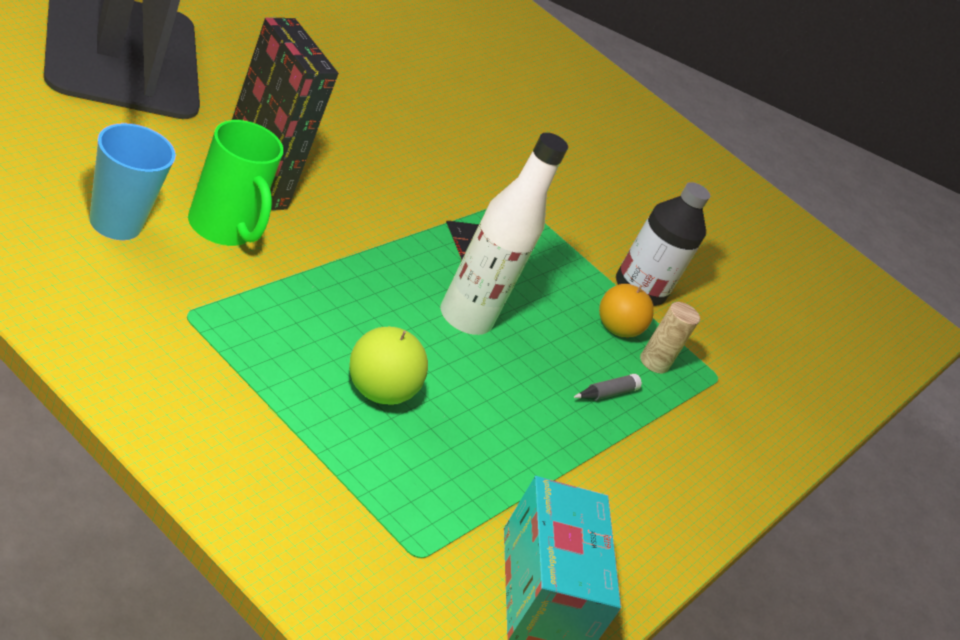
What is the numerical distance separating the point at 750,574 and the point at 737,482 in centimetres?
140.0

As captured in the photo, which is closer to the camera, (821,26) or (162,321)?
(162,321)

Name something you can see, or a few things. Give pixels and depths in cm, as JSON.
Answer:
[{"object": "cylinder", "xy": [670, 337], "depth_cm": 149.1}, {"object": "bottle", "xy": [666, 244], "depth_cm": 156.3}]

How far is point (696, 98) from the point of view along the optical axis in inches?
169.97

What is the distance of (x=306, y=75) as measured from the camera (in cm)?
136.5

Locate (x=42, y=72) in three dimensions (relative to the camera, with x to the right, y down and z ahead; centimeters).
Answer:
(-47.6, -26.9, 150.7)

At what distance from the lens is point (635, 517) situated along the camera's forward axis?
52.63 inches

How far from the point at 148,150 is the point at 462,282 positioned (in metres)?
0.338

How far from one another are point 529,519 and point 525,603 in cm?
8.1

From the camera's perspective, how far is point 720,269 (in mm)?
1743

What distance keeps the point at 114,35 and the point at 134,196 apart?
12.53 inches

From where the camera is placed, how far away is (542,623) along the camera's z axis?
114.6 cm

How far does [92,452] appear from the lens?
3.837ft

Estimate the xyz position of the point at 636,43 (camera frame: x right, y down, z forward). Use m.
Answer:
(0.503, -0.889, 4.452)

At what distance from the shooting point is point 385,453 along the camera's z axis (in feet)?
4.161

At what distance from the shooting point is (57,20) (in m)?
1.574

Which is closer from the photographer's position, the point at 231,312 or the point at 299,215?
the point at 231,312

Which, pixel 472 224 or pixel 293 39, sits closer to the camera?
pixel 293 39
